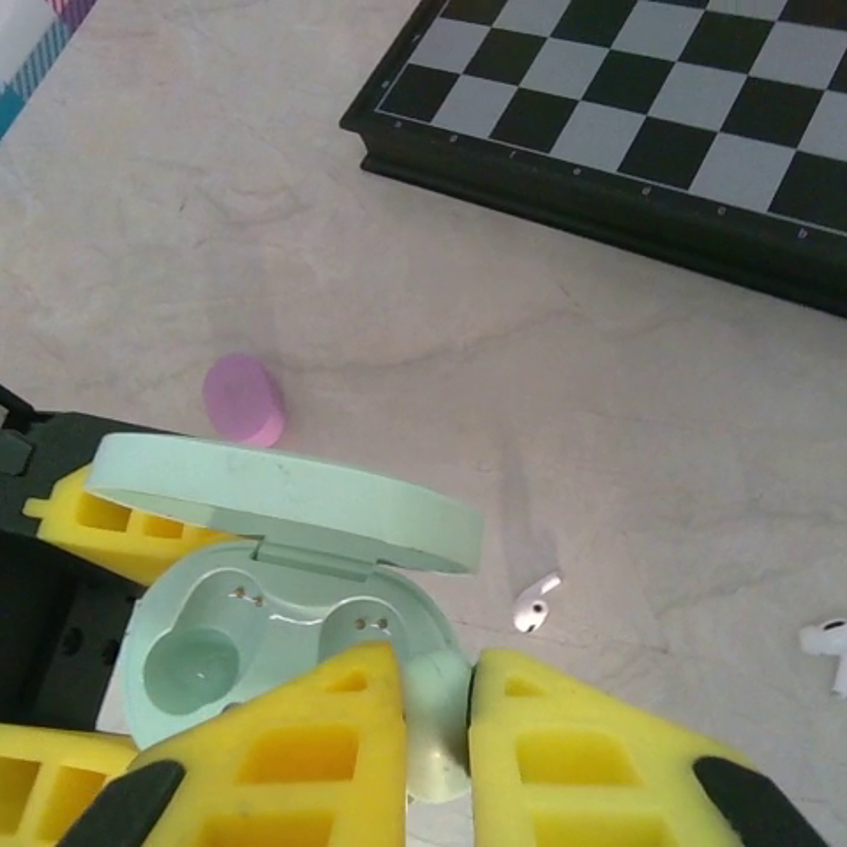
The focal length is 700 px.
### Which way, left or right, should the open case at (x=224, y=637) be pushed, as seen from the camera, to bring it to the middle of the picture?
right

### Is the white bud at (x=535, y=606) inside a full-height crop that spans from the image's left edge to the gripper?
no

